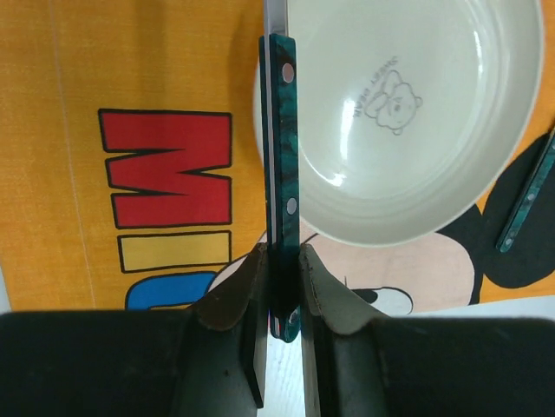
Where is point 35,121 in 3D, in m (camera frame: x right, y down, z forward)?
(-0.132, -0.047, 0.179)

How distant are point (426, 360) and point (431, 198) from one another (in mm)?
251

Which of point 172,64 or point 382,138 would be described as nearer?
point 172,64

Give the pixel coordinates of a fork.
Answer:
(282, 156)

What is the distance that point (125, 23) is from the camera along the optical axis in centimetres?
17.3

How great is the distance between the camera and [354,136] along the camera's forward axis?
0.231 metres

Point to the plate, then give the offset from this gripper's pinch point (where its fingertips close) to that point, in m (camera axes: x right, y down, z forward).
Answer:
[399, 113], offset (0.080, -0.085, 0.083)

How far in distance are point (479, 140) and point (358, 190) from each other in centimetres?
9.9

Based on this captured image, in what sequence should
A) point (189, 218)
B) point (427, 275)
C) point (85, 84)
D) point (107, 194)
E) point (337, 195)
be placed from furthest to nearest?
point (427, 275)
point (337, 195)
point (189, 218)
point (107, 194)
point (85, 84)

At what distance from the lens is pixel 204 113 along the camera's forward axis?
0.200m

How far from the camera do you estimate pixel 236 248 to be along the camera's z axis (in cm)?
24.4

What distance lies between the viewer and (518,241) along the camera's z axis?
32.3cm

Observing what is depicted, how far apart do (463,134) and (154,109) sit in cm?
21.6

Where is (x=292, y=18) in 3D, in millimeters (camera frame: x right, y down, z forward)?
(6, -108, 190)

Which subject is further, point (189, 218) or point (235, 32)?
point (189, 218)

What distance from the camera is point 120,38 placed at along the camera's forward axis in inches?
6.87

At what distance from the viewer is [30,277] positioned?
0.212 metres

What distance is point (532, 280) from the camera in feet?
1.164

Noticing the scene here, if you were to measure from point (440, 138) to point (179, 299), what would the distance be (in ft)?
0.739
